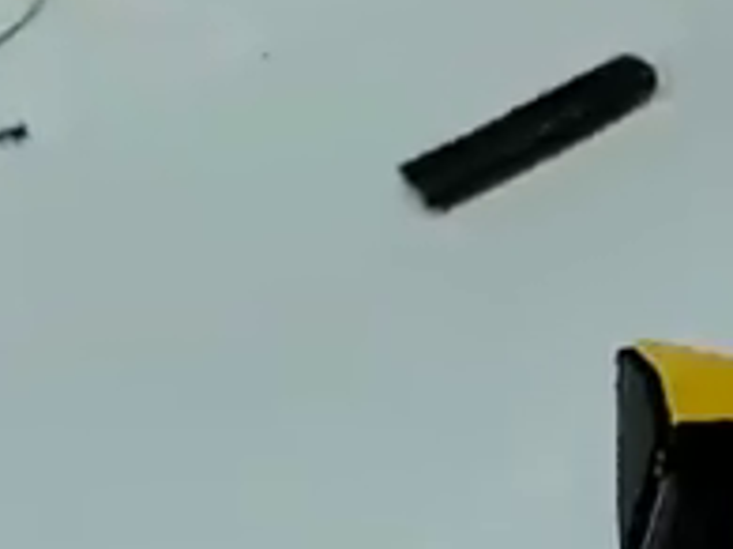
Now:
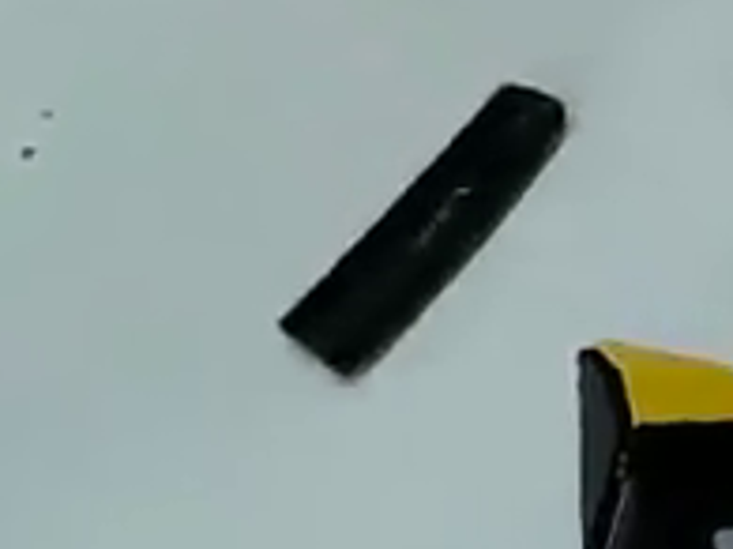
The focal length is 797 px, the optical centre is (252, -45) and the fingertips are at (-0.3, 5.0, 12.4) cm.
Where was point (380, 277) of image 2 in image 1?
[486, 151]
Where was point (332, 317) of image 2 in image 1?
[442, 169]
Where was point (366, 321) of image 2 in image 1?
[466, 176]
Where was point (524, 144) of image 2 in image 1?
[621, 93]
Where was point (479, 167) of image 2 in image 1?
[585, 101]
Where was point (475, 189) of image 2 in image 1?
[578, 115]
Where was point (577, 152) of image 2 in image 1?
[663, 112]
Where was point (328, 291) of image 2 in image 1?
[447, 154]
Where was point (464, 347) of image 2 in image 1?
[529, 210]
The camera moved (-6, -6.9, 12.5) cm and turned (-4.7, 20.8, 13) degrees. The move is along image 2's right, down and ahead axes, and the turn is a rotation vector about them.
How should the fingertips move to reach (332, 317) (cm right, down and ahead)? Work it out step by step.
In image 1: (442, 169)
Lens distortion: too large to triangulate
Depth ≈ 28.1 cm
Right of the camera ≈ 3.1 cm
Down from the camera ≈ 13.8 cm
From the fingertips = (right, down, depth) - fingertips = (3.1, 13.8, 28.1) - (-0.3, 5.0, 12.4) = (3.4, 8.8, 15.7) cm
Between the fingers? no
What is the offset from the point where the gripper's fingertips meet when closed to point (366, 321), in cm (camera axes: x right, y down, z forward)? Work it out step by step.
In image 1: (466, 176)
Lens distortion: too large to triangulate
Depth ≈ 27.6 cm
Right of the camera ≈ 4.3 cm
Down from the camera ≈ 13.8 cm
From the fingertips = (right, down, depth) - fingertips = (4.3, 13.8, 27.6) - (-0.3, 5.0, 12.4) = (4.6, 8.8, 15.2) cm
Between the fingers? no
